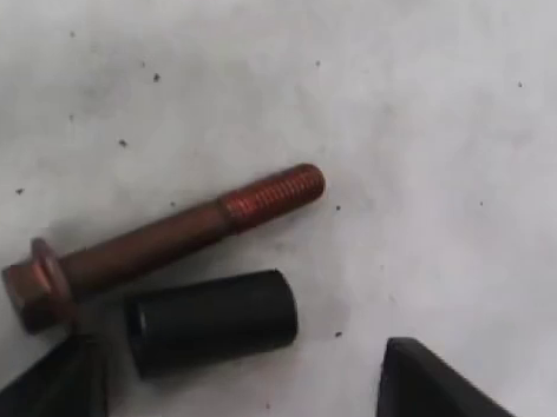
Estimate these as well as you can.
Between the worktop at (450, 105) and the sleeve at (210, 320), the object deeper in the scene is the worktop.
Measured end to end, the sleeve at (210, 320) is approximately 4 cm.
The straight-line distance between the sleeve at (210, 320) and the worktop at (450, 105) is 10 cm.
